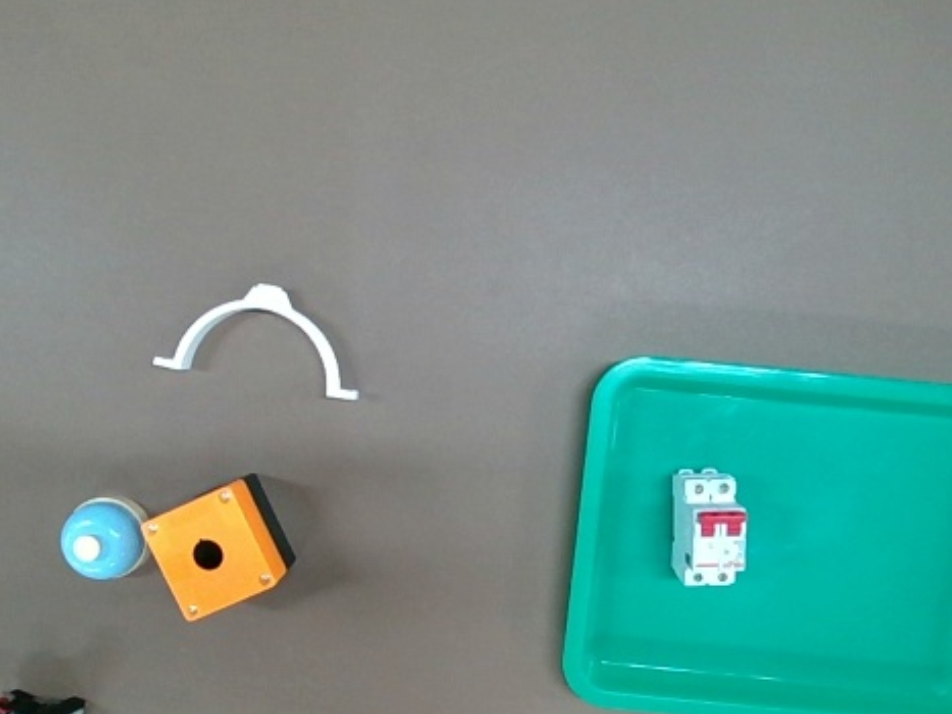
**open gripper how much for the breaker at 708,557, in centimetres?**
5.1 cm.

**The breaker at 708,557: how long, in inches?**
3.3 in.

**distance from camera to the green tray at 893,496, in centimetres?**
58.7 cm.

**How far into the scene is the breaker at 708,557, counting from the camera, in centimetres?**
53.5 cm.

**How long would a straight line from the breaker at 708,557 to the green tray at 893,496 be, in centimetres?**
16.9 cm.

